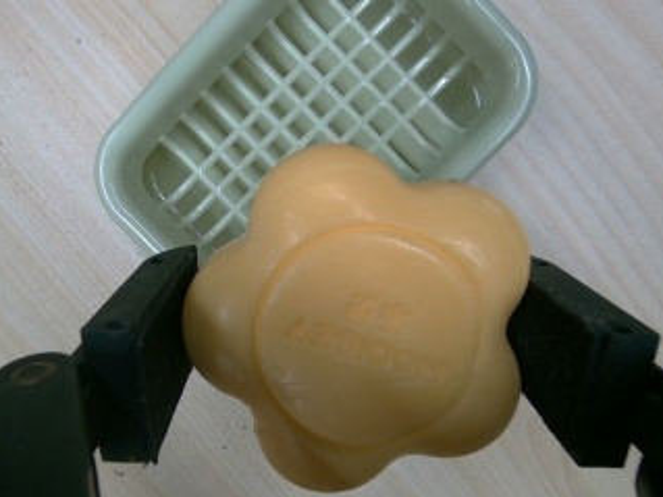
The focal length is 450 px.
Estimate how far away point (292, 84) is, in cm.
14.9
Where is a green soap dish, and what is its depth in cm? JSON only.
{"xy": [393, 77], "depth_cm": 14.9}
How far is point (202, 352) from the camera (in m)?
0.081
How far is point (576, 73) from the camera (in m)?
0.156
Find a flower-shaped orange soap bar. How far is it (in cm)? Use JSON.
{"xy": [350, 306], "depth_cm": 7.1}
